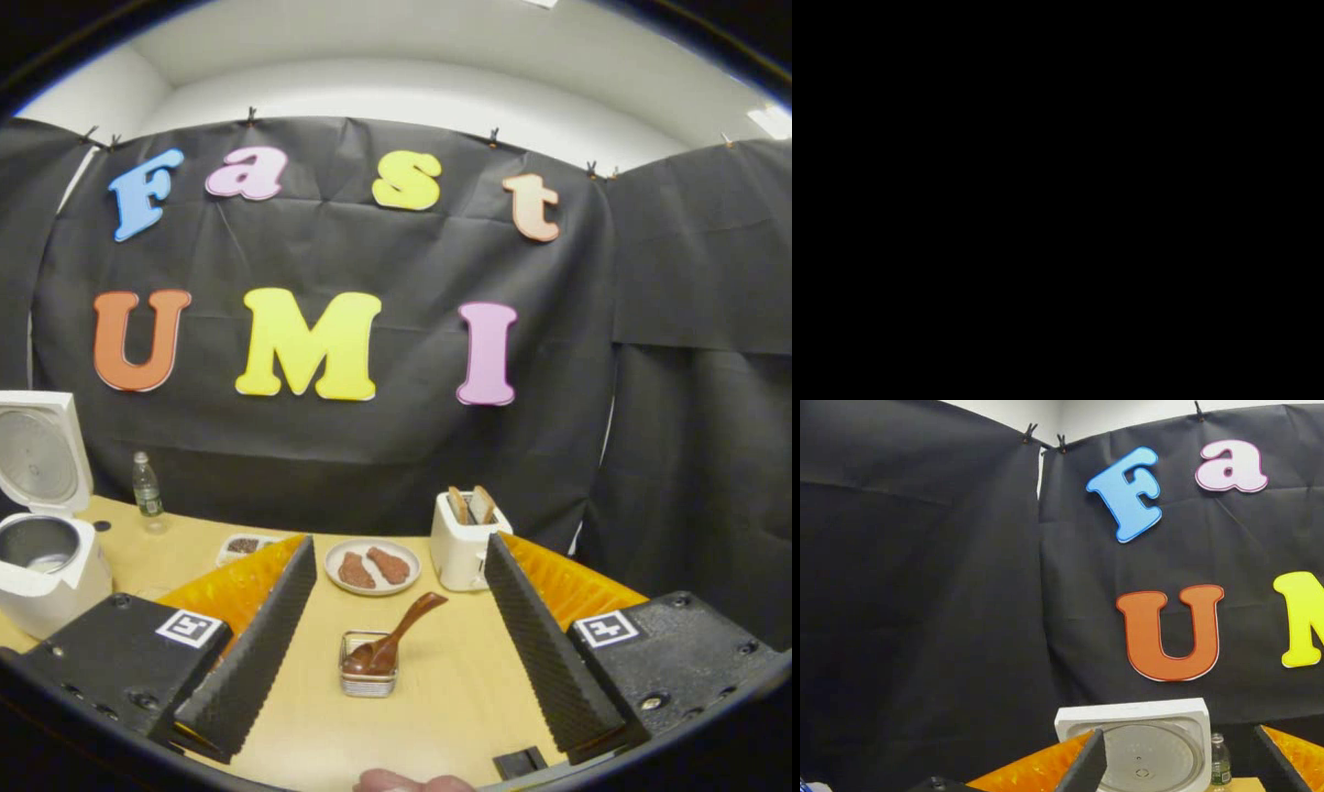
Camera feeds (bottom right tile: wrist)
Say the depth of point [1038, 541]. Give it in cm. 102.8cm
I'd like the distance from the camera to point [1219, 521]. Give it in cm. 78.1cm
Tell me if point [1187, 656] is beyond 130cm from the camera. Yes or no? No
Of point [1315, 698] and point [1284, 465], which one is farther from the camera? Point [1284, 465]
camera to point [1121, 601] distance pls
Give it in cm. 90.4cm
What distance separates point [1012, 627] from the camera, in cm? 90.6cm
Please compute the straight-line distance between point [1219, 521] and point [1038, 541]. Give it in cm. 58.0cm
